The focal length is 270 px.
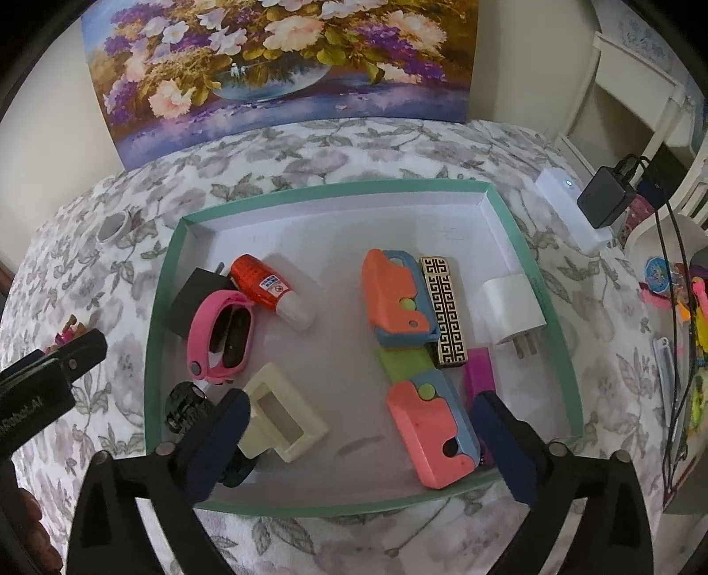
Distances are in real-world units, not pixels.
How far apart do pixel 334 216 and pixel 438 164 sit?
140 mm

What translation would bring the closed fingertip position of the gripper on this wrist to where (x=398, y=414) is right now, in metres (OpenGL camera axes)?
(0.022, -0.022, -0.018)

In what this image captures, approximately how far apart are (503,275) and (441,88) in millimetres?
290

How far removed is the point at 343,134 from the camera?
294mm

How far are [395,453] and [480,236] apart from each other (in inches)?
7.49

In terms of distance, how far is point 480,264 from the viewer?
20.8 cm

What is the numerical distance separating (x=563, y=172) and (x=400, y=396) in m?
0.341

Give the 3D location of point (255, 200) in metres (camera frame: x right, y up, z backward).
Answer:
(-0.089, 0.096, -0.208)

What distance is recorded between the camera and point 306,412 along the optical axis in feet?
0.445

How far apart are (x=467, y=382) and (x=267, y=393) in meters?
0.126

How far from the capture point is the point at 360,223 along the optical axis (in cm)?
22.3

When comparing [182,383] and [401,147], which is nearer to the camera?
[182,383]

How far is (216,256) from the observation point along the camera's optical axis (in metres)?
0.214

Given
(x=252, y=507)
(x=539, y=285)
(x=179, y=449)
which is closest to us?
(x=179, y=449)

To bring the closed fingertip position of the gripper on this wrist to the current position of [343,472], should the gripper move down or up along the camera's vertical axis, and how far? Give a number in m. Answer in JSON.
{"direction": "down", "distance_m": 0.064}

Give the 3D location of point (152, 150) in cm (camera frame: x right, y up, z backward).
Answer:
(-34.4, 27.1, -29.6)

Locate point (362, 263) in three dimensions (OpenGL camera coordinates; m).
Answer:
(0.003, 0.034, -0.189)

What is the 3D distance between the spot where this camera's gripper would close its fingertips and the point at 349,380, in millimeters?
45

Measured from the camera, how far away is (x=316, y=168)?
262 mm

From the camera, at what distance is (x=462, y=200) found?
230mm

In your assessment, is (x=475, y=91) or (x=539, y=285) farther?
(x=475, y=91)

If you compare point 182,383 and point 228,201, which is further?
point 228,201

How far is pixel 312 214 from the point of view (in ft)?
0.748

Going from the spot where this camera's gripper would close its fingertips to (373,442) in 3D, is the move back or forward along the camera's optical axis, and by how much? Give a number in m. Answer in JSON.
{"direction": "forward", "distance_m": 0.027}

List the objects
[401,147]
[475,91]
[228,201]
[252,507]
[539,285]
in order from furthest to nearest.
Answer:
[475,91] → [401,147] → [228,201] → [539,285] → [252,507]

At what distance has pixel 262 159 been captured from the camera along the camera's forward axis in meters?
0.276

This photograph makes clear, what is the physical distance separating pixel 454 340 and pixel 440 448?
0.224ft
